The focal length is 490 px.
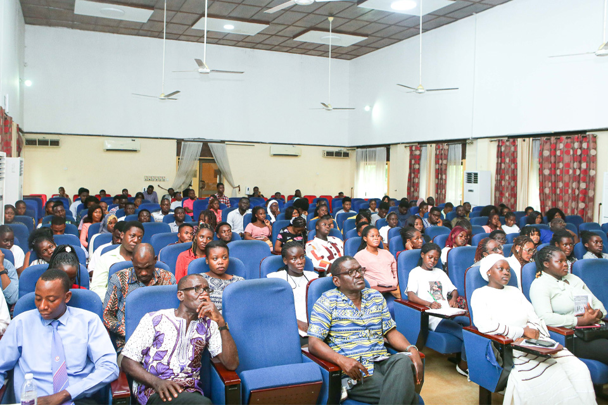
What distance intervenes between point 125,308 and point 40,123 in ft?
43.6

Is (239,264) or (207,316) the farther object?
(239,264)

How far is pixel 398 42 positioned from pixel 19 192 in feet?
37.3

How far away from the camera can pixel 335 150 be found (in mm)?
18281

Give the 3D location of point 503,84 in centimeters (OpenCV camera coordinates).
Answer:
(488, -290, 1198)

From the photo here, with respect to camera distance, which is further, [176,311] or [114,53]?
[114,53]

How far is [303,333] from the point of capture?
3.72m

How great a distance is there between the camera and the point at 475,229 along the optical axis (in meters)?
7.68

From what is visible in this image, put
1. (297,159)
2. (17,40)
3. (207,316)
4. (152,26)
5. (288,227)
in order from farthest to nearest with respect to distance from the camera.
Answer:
(297,159) → (152,26) → (17,40) → (288,227) → (207,316)

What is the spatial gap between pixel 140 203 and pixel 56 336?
354 inches

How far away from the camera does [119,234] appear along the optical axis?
514 cm

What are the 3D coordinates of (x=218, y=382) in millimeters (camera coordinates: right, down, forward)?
(-496, 1042, 2824)

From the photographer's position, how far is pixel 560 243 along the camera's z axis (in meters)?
5.41

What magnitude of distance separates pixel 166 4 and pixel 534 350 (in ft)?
38.7

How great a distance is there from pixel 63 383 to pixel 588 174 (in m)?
10.7

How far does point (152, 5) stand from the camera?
12.3 metres

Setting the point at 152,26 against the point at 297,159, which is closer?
the point at 152,26

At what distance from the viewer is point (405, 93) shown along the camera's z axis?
15062 mm

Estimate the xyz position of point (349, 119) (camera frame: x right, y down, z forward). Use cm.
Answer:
(169, -308, 1820)

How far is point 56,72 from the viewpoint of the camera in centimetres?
1427

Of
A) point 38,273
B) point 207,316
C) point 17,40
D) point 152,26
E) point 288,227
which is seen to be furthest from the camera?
point 152,26

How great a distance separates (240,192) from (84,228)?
984 cm

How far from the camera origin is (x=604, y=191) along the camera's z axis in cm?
971
